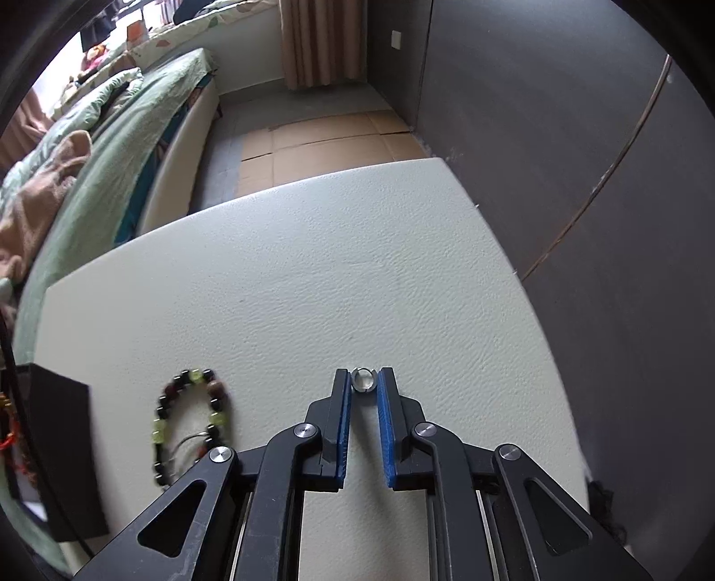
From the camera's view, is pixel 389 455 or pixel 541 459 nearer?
pixel 389 455

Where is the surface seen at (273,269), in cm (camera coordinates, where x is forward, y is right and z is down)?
(15.2, -5.1, -2.2)

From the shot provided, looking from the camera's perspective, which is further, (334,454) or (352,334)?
(352,334)

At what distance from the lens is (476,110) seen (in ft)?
1.728

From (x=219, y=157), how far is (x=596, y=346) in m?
1.330

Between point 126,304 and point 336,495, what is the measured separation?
185mm

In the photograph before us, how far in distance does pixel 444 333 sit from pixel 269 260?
10.6 cm

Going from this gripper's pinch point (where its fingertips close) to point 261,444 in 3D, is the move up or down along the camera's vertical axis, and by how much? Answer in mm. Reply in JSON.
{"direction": "down", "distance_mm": 29}

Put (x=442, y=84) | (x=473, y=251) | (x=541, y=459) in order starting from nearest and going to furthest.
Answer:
(x=541, y=459) < (x=473, y=251) < (x=442, y=84)

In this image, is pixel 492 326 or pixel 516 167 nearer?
pixel 492 326

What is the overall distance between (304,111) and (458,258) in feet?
4.206

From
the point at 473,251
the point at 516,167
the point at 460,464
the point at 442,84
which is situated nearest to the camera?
the point at 460,464

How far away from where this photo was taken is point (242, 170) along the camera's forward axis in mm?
839

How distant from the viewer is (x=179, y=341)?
134mm

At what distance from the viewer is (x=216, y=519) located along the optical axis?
0.042 m

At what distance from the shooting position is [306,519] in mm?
98

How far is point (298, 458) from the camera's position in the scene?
0.067 meters

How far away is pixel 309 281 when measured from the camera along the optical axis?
148mm

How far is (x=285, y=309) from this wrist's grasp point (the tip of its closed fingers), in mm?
56

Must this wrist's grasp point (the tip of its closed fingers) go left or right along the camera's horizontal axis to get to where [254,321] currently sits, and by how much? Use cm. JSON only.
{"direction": "left", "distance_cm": 5.8}

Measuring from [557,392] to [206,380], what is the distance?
0.186 metres

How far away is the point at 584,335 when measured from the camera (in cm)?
40.8

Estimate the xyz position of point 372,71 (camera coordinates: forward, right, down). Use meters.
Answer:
(1.046, 0.059, -1.236)

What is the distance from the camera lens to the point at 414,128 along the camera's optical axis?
894 mm

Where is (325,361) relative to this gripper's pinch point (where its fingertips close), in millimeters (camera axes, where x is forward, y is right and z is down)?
(1, -18, -11)

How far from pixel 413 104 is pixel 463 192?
3.179 ft

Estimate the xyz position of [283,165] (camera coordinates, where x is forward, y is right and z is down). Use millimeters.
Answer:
(839, -270, -493)
